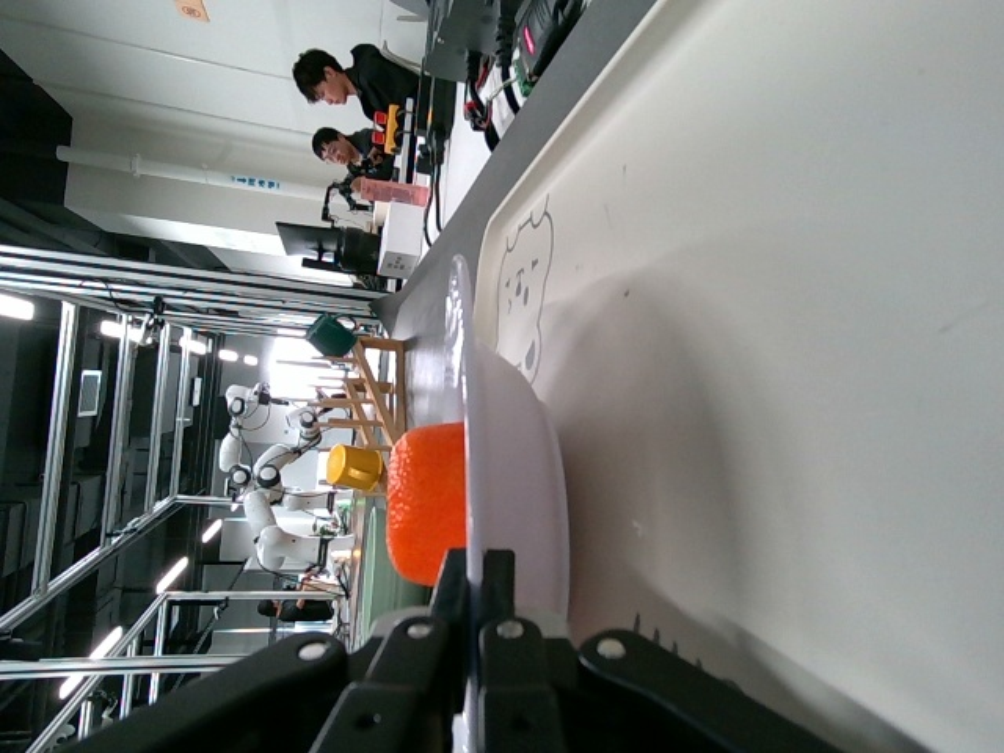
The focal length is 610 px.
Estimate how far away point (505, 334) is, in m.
0.368
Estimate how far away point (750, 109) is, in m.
0.149
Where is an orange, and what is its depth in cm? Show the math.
Location: (427, 502)
Endpoints: (424, 428), (427, 588)
Size in the image = √((427 - 424)² + (588 - 428)²) = 160 px
Real size ≈ 5.6 cm
Distance from the camera = focal length × real size / size in the image = 610 × 5.6 / 160 = 21.4 cm
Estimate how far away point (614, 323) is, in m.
0.213
